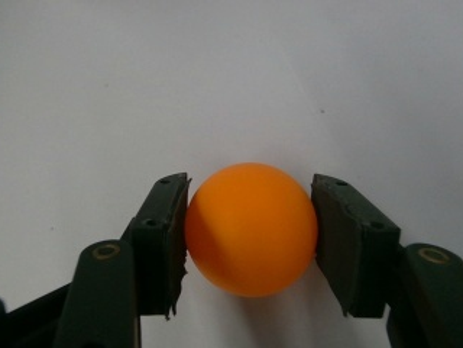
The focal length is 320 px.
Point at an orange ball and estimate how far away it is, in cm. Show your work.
Pixel: (251, 232)
Edge pixels: (251, 163), (251, 296)
Apparent size = 296 - 163 = 133 px
True size ≈ 3.5 cm
Distance from the camera = focal length · true size / apparent size = 320 · 3.5 / 133 = 8.4 cm
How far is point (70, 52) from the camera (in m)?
0.17
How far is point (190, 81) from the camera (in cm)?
14.8
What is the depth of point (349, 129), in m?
0.12
